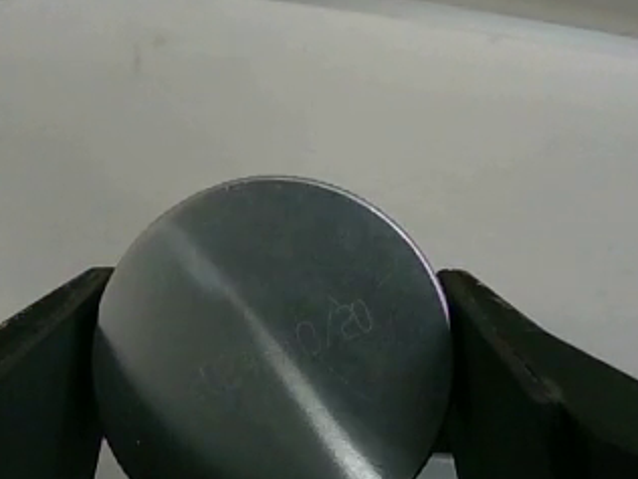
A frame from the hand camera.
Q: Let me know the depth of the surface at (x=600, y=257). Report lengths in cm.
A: 45.5 cm
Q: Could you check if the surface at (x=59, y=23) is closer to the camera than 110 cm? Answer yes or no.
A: yes
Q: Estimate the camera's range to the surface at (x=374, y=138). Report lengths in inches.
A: 18.3 in
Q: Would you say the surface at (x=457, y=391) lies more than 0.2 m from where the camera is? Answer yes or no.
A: no
